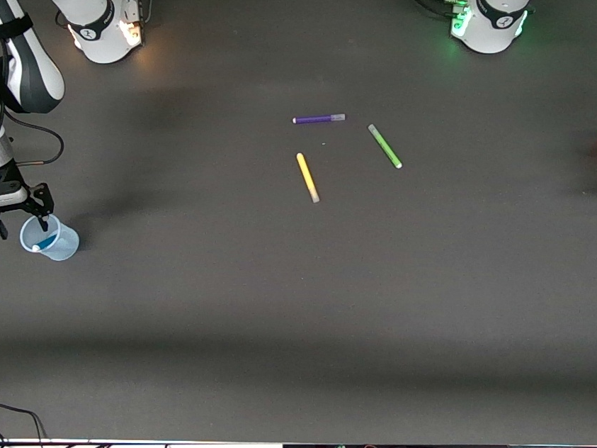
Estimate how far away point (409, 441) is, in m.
0.921
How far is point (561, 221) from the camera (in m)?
1.056
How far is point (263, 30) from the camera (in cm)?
127.2
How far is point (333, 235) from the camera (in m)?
1.074
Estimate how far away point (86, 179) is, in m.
1.148
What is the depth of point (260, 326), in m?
1.010
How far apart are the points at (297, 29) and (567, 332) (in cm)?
97.9
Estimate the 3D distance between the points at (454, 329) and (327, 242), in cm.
32.7
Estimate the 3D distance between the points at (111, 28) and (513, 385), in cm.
124.8
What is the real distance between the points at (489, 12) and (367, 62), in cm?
31.2
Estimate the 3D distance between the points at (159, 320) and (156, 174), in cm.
35.4
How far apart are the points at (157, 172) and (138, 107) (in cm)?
19.8
